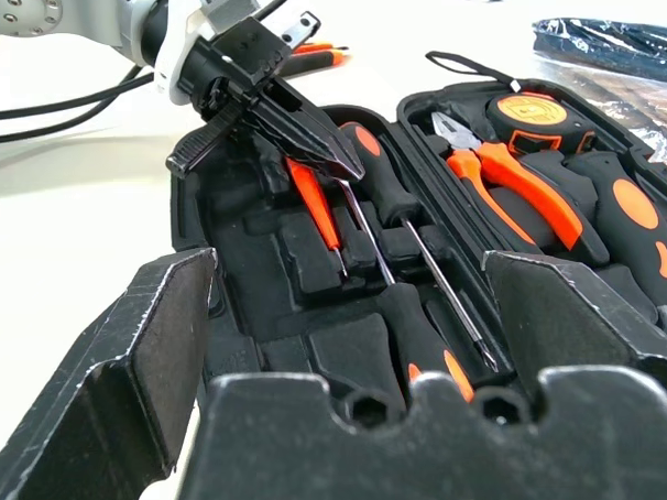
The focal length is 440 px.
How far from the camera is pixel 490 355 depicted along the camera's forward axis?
0.188m

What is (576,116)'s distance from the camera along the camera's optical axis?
301 mm

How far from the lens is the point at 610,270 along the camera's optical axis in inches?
8.72

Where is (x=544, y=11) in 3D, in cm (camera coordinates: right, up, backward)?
(24.1, 27.2, -50.0)

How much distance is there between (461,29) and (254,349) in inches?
17.07

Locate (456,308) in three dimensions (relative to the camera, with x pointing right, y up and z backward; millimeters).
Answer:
(57, -27, -204)

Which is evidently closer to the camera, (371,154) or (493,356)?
(493,356)

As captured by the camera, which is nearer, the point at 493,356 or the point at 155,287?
the point at 155,287

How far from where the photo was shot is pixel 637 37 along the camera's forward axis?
0.357m

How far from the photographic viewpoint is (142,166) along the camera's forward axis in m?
0.295

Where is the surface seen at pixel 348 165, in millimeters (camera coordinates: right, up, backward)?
(8, 46, -239)

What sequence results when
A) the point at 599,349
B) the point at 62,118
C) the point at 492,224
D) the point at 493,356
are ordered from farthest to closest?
the point at 62,118 → the point at 492,224 → the point at 493,356 → the point at 599,349

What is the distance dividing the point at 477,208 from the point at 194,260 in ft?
0.601

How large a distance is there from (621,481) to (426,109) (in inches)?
12.14

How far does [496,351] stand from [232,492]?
0.574ft

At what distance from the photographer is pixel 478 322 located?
0.669 ft

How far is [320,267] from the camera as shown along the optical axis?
8.48 inches

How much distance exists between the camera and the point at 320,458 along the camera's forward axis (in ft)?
0.141

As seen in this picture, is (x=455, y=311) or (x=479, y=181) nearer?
(x=455, y=311)

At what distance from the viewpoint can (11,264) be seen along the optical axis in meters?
0.236

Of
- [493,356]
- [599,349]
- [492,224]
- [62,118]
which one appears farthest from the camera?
[62,118]

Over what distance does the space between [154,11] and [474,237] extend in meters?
0.222

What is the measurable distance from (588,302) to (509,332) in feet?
0.090
